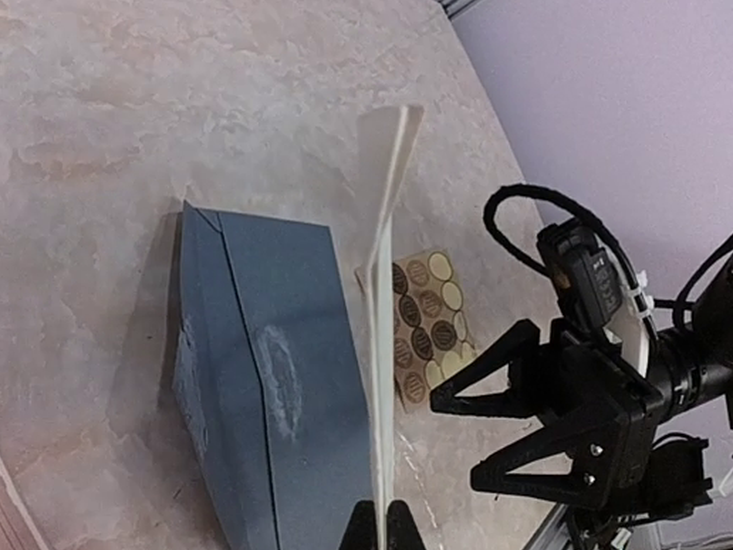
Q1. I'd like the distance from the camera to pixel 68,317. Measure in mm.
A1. Approximately 216 mm.

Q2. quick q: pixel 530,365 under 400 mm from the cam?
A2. Yes.

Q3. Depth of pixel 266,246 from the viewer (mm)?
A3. Approximately 322 mm.

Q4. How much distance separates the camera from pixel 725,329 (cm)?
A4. Approximately 22.9 cm.

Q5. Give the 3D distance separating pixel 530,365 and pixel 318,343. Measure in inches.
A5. Approximately 5.3 in.

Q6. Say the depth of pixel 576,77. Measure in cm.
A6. Approximately 69.6 cm.

